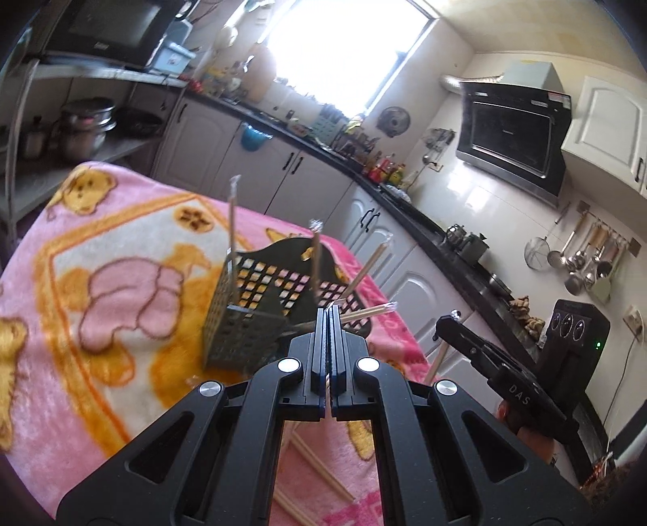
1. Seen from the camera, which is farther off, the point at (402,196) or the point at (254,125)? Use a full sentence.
Between the point at (402,196) and the point at (254,125), the more distant from the lens is the point at (402,196).
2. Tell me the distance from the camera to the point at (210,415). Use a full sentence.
The z-distance from the camera to the point at (210,415) is 0.054 m.
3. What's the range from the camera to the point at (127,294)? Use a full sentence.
The camera is separated from the point at (127,294) by 0.243 m.
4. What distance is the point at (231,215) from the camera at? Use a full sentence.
The scene depth at the point at (231,215) is 0.231 m.
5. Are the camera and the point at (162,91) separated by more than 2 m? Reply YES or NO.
NO
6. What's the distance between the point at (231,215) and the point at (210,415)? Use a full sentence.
The direct distance between the point at (231,215) and the point at (210,415) works out to 0.205 m.
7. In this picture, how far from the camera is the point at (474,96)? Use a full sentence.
The point at (474,96) sits 1.154 m from the camera.
